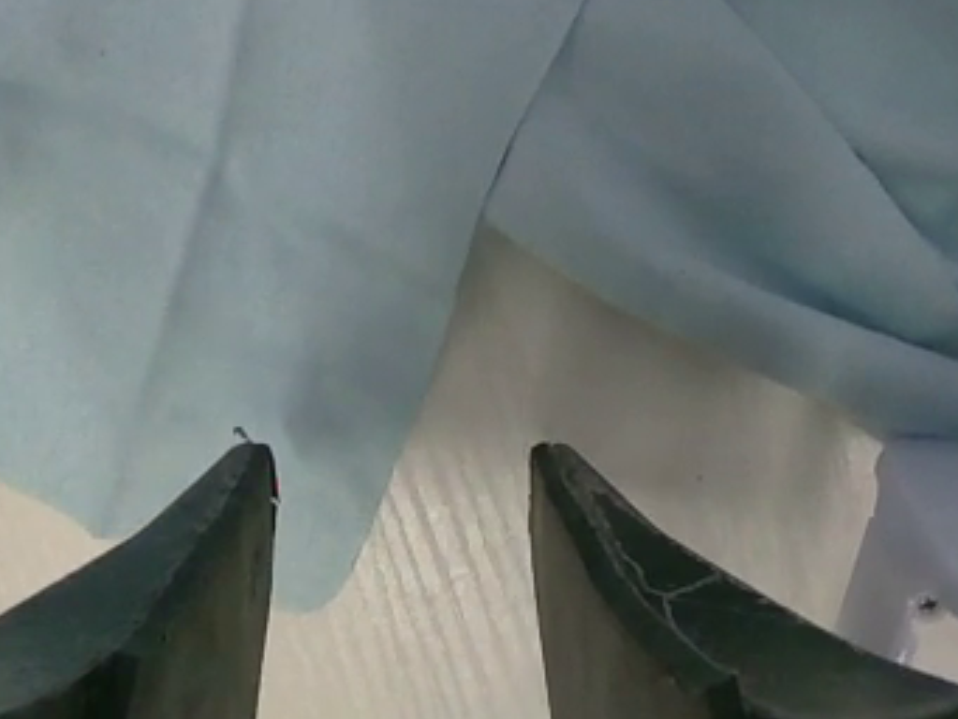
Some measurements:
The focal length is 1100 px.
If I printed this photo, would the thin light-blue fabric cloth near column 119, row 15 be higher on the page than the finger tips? Yep.
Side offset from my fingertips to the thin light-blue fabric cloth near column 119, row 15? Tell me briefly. My estimate is 3.8 cm to the left.
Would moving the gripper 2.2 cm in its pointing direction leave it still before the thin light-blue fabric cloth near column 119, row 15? yep
